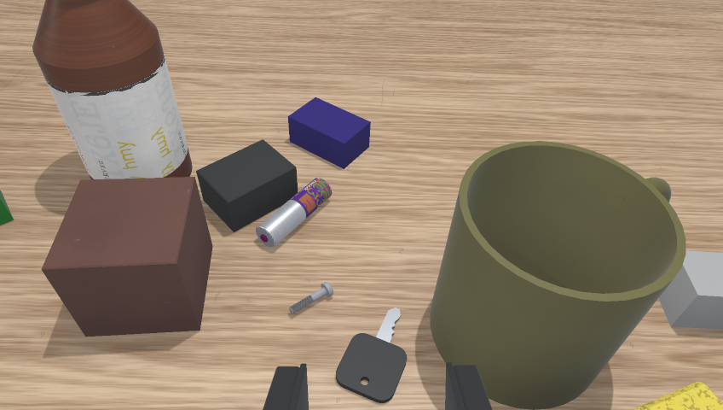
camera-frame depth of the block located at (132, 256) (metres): 0.21
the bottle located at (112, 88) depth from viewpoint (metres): 0.25
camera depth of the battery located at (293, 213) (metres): 0.28
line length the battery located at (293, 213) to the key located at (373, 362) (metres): 0.09
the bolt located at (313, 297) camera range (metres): 0.25
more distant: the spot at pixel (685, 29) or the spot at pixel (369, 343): spot at pixel (685, 29)
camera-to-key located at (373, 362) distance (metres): 0.23
